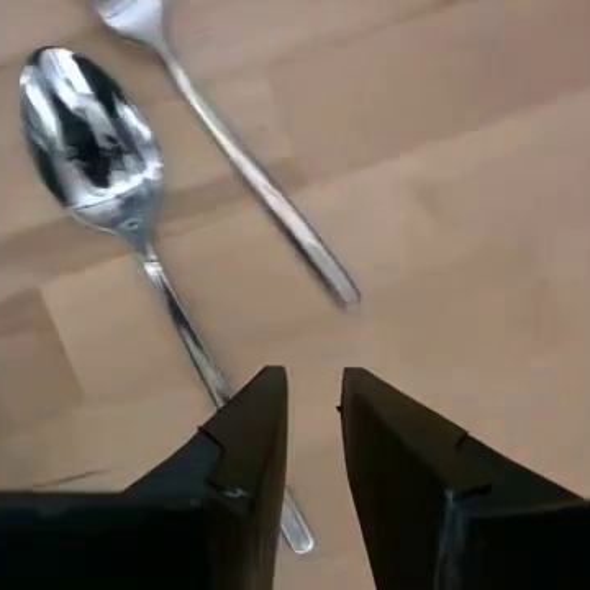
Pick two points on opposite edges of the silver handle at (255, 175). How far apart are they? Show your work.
True size ≈ 12.1 cm
Edge pixels: (157, 48), (356, 305)
Apparent size = √((356 − 157)² + (305 − 48)²) = 325 px
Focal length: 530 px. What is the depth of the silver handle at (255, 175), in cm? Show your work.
Depth = focal length × true size ÷ apparent size = 530 × 12.1 ÷ 325 = 19.7 cm
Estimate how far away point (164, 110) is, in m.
0.194
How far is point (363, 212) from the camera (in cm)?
20.5
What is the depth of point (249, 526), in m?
0.062
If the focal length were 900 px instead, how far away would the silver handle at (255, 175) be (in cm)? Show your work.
Depth = focal length × true size ÷ apparent size = 900 × 12.1 ÷ 325 = 33.5 cm
